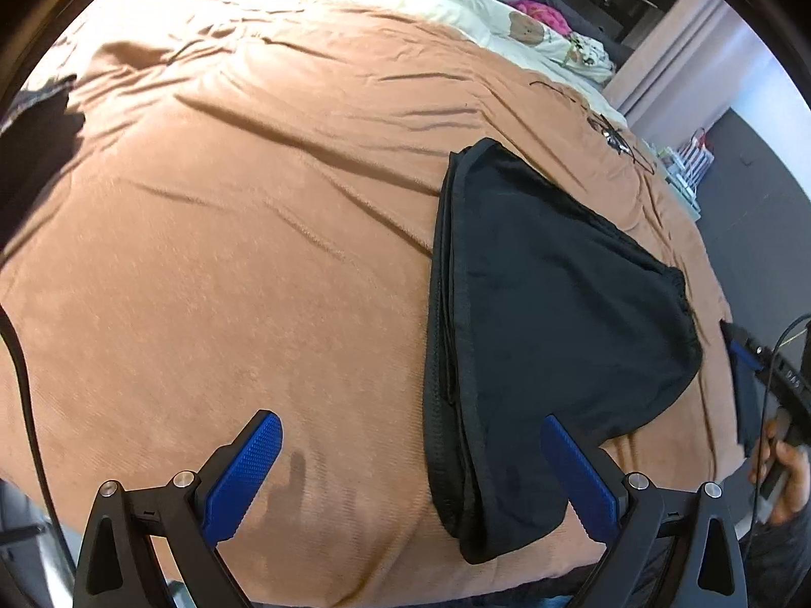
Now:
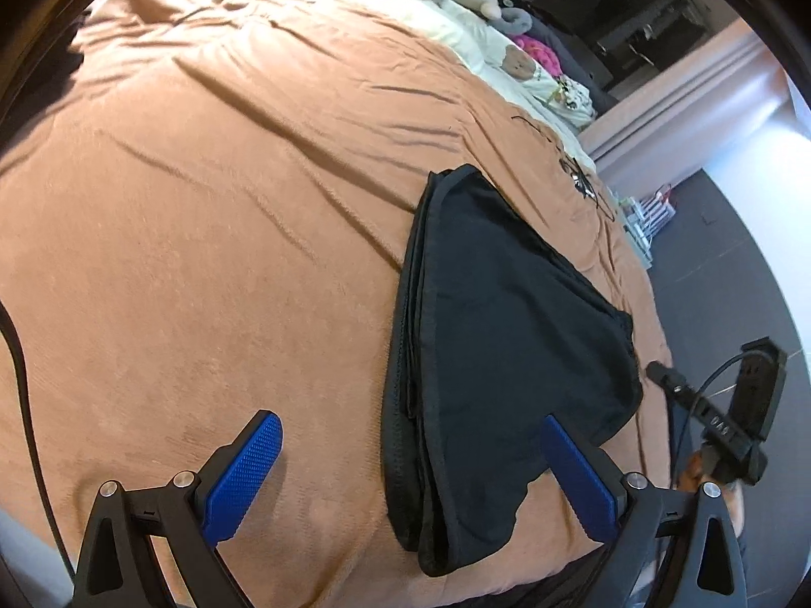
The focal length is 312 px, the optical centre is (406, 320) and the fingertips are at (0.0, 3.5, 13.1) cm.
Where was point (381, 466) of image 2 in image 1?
[424, 454]
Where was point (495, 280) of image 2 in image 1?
[531, 252]
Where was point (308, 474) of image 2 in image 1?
[349, 466]
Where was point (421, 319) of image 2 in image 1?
[454, 301]
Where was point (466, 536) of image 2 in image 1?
[507, 522]
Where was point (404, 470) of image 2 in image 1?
[445, 456]
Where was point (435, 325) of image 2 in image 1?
[469, 305]
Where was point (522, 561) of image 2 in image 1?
[577, 543]
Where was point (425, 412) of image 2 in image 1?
[462, 397]
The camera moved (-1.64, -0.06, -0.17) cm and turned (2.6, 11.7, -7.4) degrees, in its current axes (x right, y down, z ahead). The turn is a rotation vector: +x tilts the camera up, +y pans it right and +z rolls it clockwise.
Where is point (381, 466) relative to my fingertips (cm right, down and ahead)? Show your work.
In image 1: (424, 454)
Lens distortion: small
Without the rotation = (424, 454) rotated by (-2.6, -11.7, 7.4) degrees = (341, 470)
Parallax in x = 341 − 381 = -40 px
Pixels from centre = 341 − 406 = -65 px
Depth = (focal length × move right − pixels from centre × move ahead) ÷ parallax = (312 × (-1.64) − (-65) × (-0.17)) ÷ (-40) = (-511.68 − 11.05) ÷ (-40) = -522.73 ÷ (-40) = 13.1 cm
Right of the camera ≈ -1.1 cm
Down from the camera ≈ 6.7 cm
From the fingertips = (right, down, depth) − fingertips = (-1.1, 6.7, 13.1) − (0.0, 3.5, 13.1) = (-1.1, 3.2, 0.0) cm
Would the fingertips close on that exact spot? no
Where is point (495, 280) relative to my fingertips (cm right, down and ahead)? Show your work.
In image 1: (531, 252)
Lens distortion: too large to triangulate
Depth by eye ≈ 24.2 cm
Right of the camera ≈ 7.2 cm
Down from the camera ≈ -3.2 cm
From the fingertips = (right, down, depth) − fingertips = (7.2, -3.2, 24.2) − (0.0, 3.5, 13.1) = (7.2, -6.7, 11.1) cm
Would the fingertips close on that exact spot? no
